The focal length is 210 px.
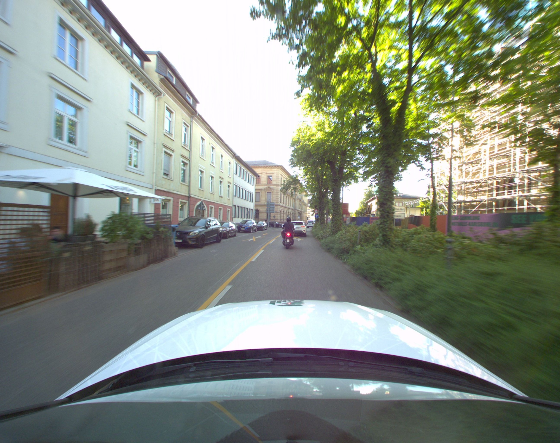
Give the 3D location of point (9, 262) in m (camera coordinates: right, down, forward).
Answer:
(-5.29, 0.80, 4.04)

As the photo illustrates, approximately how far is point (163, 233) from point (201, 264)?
220 centimetres

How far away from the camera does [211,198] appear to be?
2450 cm

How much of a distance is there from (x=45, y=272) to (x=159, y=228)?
148 inches

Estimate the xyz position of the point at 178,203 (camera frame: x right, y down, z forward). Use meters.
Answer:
(-9.02, -1.40, 17.99)

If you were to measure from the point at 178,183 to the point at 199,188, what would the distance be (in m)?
3.29

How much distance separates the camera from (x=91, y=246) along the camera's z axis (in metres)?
5.17

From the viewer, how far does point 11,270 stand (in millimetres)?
4137

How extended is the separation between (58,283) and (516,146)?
1366 cm

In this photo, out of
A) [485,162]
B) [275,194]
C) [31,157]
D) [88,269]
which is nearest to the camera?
[88,269]

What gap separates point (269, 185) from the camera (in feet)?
190

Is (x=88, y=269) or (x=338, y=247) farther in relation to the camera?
(x=338, y=247)

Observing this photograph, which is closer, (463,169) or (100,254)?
(100,254)

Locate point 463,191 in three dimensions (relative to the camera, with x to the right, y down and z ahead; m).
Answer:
(21.92, -3.44, 25.57)

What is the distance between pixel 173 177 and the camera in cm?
1708

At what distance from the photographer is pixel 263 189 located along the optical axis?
58.4 metres

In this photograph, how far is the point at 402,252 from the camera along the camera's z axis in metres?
4.97

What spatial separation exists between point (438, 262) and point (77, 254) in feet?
24.2

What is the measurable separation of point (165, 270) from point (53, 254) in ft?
8.56

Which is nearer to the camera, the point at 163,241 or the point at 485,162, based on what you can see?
the point at 163,241

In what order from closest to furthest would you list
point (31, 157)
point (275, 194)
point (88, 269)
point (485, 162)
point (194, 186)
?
1. point (88, 269)
2. point (31, 157)
3. point (194, 186)
4. point (485, 162)
5. point (275, 194)

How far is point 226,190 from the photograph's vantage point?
1170 inches

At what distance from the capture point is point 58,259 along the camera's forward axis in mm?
4490
